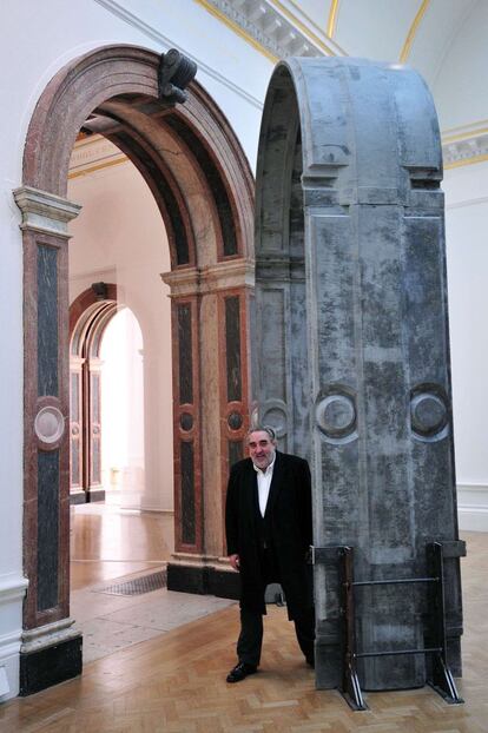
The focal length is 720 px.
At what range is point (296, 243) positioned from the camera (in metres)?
5.84

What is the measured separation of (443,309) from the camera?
3992 mm

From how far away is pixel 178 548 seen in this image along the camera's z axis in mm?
6816

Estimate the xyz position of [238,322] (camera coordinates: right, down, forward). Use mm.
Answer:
(-49, -410, 6645)

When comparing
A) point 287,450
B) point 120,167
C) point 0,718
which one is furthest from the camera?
point 120,167

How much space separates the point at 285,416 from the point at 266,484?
71.4 inches

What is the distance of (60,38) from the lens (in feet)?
16.0

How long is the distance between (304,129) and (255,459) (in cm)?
190

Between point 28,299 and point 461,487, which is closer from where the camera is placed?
point 28,299

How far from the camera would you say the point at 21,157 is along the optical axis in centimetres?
448

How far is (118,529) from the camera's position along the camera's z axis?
34.1 ft

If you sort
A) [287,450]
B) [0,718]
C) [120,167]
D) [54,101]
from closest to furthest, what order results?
[0,718]
[54,101]
[287,450]
[120,167]

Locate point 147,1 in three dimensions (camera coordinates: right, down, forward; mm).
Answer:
(-771, -2927, 5750)

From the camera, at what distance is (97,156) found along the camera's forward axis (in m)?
12.1

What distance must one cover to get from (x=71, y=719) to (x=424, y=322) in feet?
9.37

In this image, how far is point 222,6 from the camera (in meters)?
6.58

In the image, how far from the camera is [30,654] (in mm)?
4195

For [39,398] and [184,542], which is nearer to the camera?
[39,398]

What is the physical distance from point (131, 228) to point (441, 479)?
9.32 meters

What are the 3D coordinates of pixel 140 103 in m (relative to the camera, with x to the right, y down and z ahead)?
(-0.84, -2.14, 5.81)

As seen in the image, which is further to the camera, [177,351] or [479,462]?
[479,462]

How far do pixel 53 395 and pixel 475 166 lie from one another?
293 inches

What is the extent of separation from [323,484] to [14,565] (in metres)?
1.91
